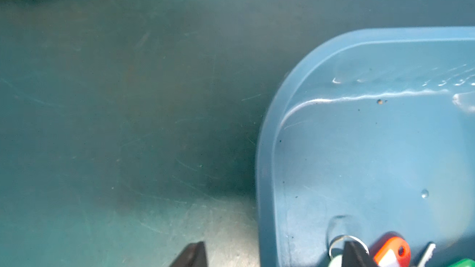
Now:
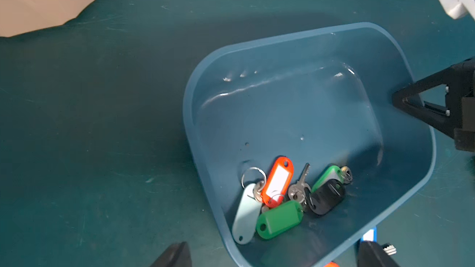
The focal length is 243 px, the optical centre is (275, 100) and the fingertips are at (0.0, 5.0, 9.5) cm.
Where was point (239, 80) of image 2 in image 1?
[352, 85]
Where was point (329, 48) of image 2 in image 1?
out of view
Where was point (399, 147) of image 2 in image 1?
out of view
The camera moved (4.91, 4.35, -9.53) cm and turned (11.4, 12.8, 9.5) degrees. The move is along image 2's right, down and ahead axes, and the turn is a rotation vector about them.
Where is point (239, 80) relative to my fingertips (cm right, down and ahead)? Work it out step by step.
Same point in image 1: (352, 85)
Lens distortion: small
Without the rotation = (352, 85) rotated by (-11.4, -12.8, -9.5) degrees = (296, 125)
Disparity in x = 296 - 239 = 57 px
Pixels from centre = 296 - 275 = 21 px
Depth = (focal length * move right - pixels from centre * move ahead) / disparity = (243 * 4.91 - 21 * (-9.53)) / 57 = (1193.13 - (-200.13)) / 57 = 1393.26 / 57 = 24.4 cm
Right of the camera ~ -3.5 cm
Down from the camera ~ -1.9 cm
Offset = (right, down, depth) - fingertips = (-3.5, -1.9, 24.4) - (0.0, 5.0, 9.5) = (-3.5, -6.9, 14.9) cm
If I closed now, would that point be between the fingertips? no
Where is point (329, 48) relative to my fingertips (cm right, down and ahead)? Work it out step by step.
Same point in image 1: out of view, so can't triangulate
Depth by eye ~ 27.9 cm
Right of the camera ~ 6.3 cm
Down from the camera ~ -5.6 cm
Offset = (right, down, depth) - fingertips = (6.3, -5.6, 27.9) - (0.0, 5.0, 9.5) = (6.3, -10.6, 18.4) cm
If I closed now, would that point be between the fingertips? no
